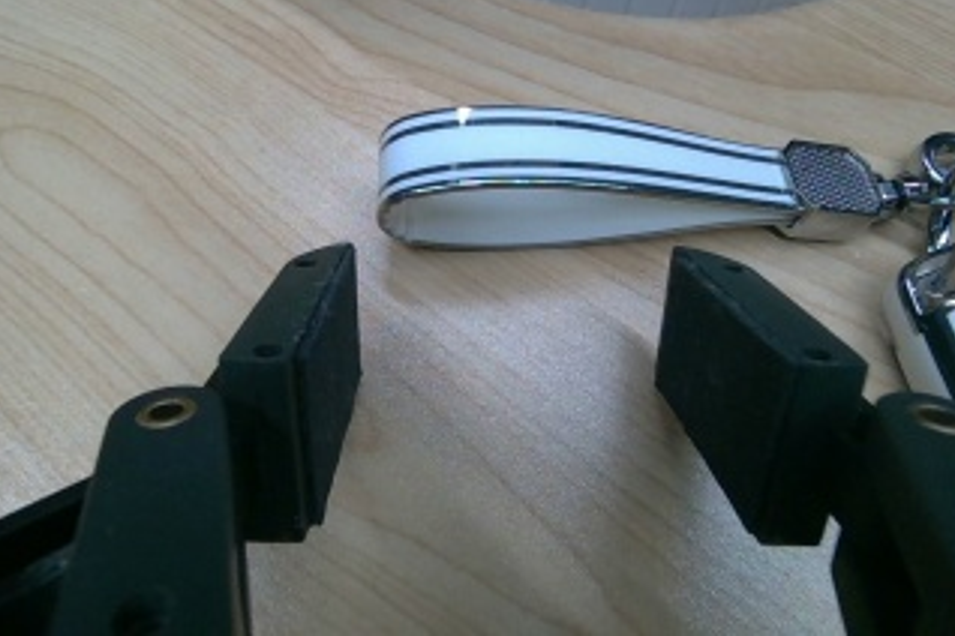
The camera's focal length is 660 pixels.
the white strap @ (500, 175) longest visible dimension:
7.2 cm.
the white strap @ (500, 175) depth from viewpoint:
10.3 cm.
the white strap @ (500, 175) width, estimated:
2.2 cm.
